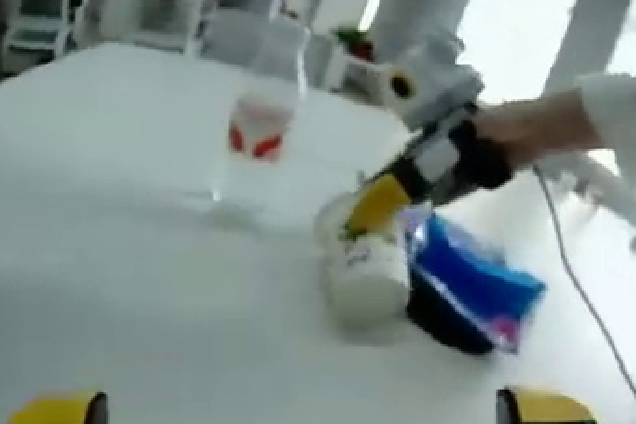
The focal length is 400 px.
1. To grasp the bottle located at (271, 96), what opening width is needed? (Unit: meters) Tell me briefly.
Close to 0.048 metres.
2. distance from camera to the blue plastic packet? (Unit: meters) Tell me briefly.
Estimated at 0.303 metres.
